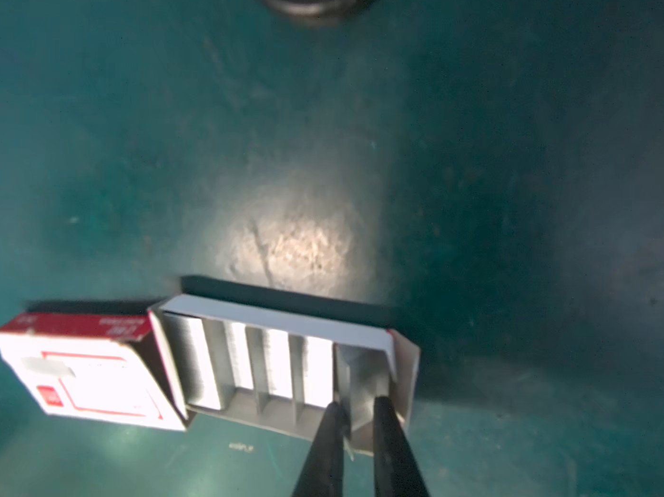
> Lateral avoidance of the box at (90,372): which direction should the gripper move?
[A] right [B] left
A
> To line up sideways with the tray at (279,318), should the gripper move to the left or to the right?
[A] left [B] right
A
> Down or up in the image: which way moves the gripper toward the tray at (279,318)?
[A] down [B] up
B
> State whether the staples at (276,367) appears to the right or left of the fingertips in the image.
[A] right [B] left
B
